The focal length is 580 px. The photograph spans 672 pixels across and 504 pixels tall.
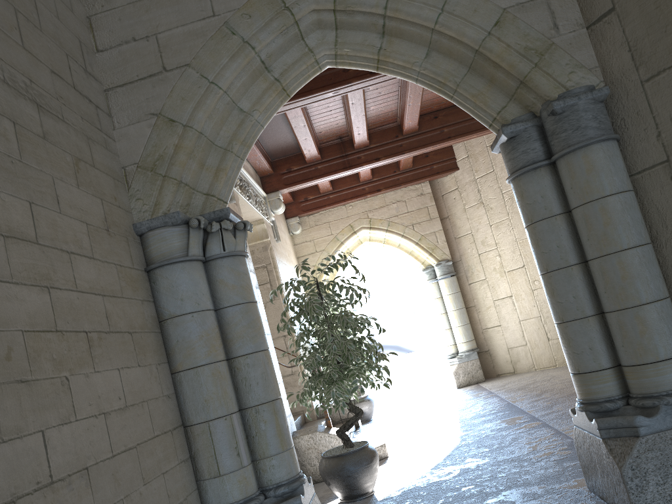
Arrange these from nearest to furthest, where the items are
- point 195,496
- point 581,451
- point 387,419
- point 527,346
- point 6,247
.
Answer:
point 6,247 → point 195,496 → point 581,451 → point 387,419 → point 527,346

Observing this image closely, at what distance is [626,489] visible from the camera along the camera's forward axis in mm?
2286

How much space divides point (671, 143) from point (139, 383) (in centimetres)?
229

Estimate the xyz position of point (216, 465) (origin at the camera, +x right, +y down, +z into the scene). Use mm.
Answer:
(-497, 778, 2426)

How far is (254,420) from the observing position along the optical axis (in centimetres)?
259

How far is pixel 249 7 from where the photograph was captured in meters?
2.64

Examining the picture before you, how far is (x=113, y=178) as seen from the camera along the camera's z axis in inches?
97.8

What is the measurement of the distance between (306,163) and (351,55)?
4.12 metres

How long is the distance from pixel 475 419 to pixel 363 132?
10.5ft

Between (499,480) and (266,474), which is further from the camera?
(499,480)

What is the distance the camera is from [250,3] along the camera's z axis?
264cm

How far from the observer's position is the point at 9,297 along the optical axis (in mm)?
1557

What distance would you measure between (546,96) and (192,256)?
1.69m

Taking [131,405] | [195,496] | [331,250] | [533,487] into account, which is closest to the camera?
[131,405]

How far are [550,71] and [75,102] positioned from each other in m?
1.97

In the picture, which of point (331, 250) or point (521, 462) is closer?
point (521, 462)

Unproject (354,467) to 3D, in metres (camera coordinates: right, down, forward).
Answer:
(0.12, 1.19, 3.67)

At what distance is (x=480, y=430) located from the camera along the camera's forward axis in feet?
15.9

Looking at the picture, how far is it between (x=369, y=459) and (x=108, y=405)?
7.16 feet

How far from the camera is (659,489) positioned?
2271 mm

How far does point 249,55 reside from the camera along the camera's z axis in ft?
8.62

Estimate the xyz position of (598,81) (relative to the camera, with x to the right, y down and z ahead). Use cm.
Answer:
(112, -84, 247)

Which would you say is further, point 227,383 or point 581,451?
point 581,451
